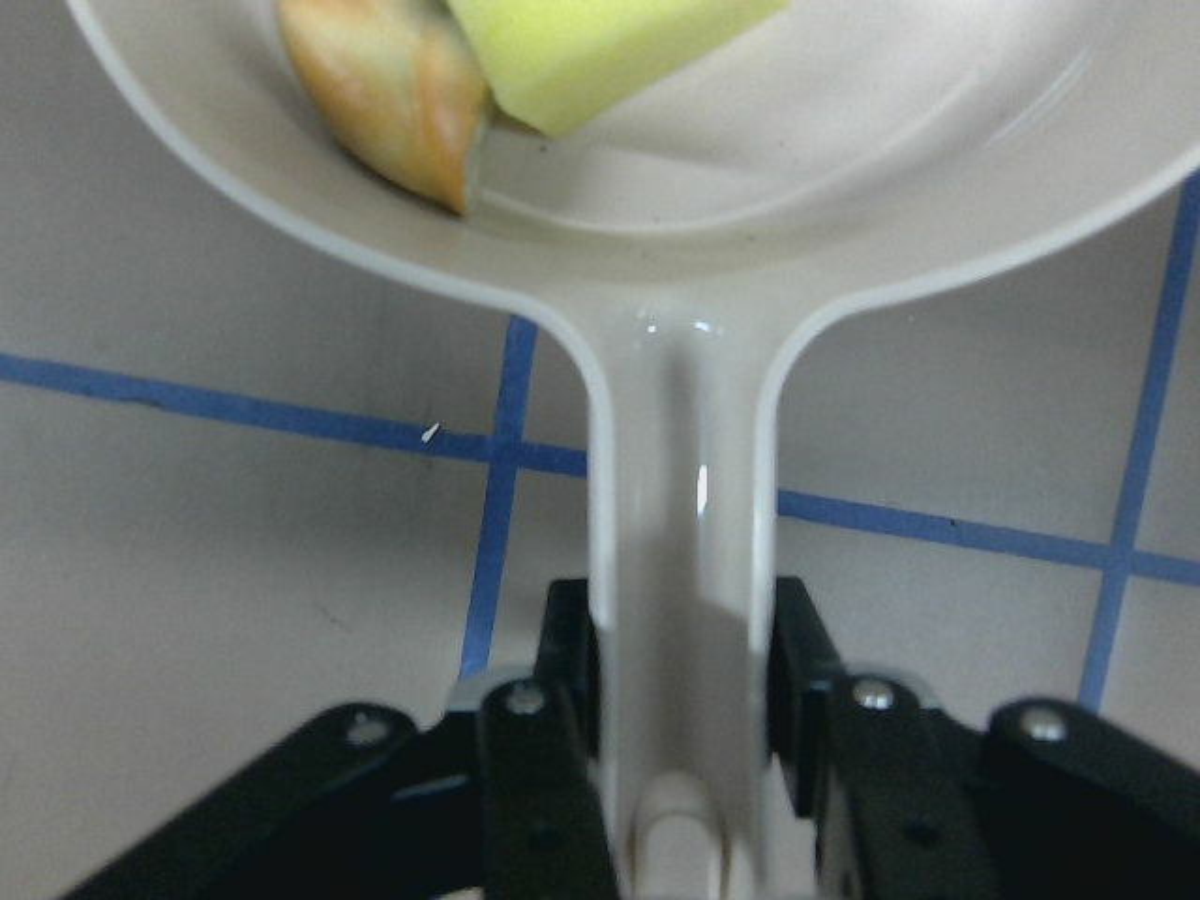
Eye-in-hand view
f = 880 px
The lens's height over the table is 32 cm.
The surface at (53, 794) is 0 cm above the table.
